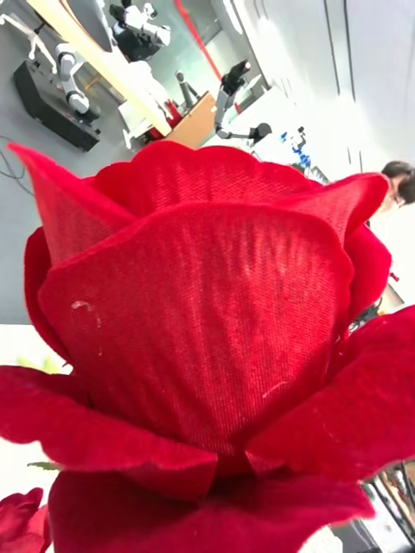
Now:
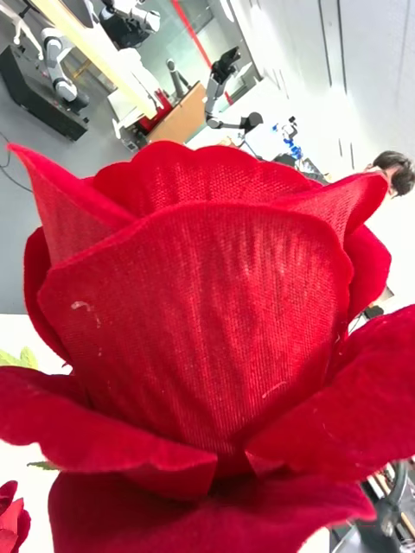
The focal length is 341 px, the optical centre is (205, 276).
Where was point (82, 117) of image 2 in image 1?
[94, 128]
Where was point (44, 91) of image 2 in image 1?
[58, 103]
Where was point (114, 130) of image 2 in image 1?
[125, 140]
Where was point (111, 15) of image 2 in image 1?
[122, 30]
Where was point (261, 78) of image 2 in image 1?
[269, 87]
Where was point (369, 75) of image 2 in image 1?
[378, 83]
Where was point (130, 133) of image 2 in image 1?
[141, 143]
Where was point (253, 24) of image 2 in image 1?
[261, 35]
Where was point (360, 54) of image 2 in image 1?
[369, 62]
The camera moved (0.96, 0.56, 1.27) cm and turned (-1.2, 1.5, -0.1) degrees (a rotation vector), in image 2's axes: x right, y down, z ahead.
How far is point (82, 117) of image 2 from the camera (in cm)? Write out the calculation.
In image 1: (94, 128)
Lens distortion: small
Without the rotation = (94, 128) rotated by (1.2, -1.5, 0.1) degrees = (83, 118)
Disparity in x = 83 - 82 = 1 px, too small to triangulate
Estimated depth ≈ 334.8 cm
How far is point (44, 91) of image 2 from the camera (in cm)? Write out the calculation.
In image 1: (58, 103)
Lens distortion: small
Without the rotation = (58, 103) rotated by (1.2, -1.5, 0.1) degrees = (46, 92)
Disparity in x = 46 - 44 = 2 px, too small to triangulate
Estimated depth ≈ 287.1 cm
